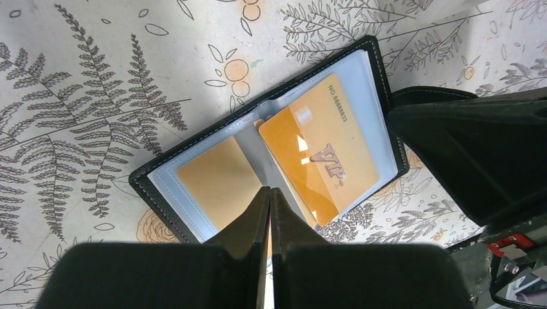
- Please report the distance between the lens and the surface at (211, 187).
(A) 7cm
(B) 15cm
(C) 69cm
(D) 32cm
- B
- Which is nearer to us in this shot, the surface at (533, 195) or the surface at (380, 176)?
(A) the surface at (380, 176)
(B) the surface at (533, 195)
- B
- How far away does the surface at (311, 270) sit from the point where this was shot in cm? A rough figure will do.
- 3cm
